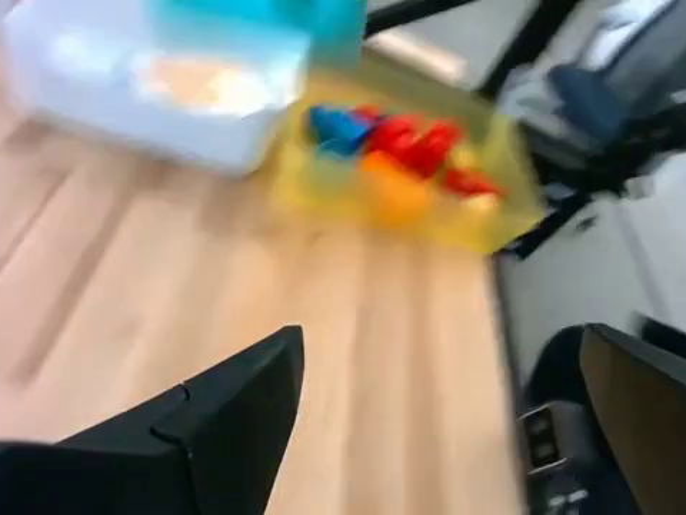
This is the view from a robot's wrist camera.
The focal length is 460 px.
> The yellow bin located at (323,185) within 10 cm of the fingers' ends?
no
